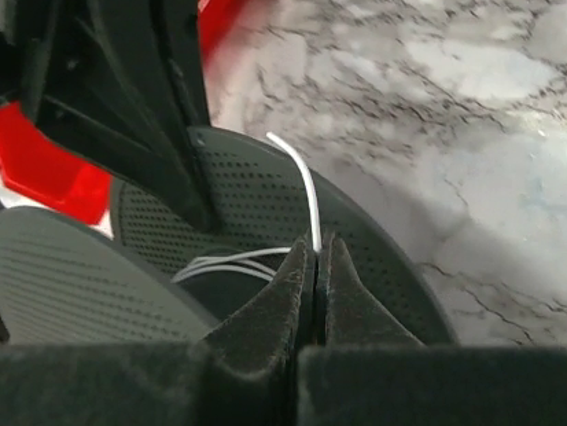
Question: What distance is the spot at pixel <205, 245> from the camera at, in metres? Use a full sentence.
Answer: The spot at pixel <205, 245> has a depth from the camera of 0.235 m.

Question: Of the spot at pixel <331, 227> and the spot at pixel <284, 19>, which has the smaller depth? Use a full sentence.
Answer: The spot at pixel <331, 227> and the spot at pixel <284, 19> differ in depth, and the closer of them is the spot at pixel <331, 227>.

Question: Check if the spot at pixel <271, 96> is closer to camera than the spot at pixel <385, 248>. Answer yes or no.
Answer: No

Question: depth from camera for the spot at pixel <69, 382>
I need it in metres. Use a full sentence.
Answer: From the look of it, the spot at pixel <69, 382> is 0.035 m from the camera.

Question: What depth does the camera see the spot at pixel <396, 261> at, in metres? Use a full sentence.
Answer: The spot at pixel <396, 261> lies at roughly 0.177 m from the camera.

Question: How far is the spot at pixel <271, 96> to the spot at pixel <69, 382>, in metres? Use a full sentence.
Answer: The segment joining the spot at pixel <271, 96> and the spot at pixel <69, 382> has a length of 0.304 m.

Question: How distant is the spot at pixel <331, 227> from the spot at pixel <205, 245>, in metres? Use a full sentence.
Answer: Measured point to point, the spot at pixel <205, 245> and the spot at pixel <331, 227> are 0.072 m apart.

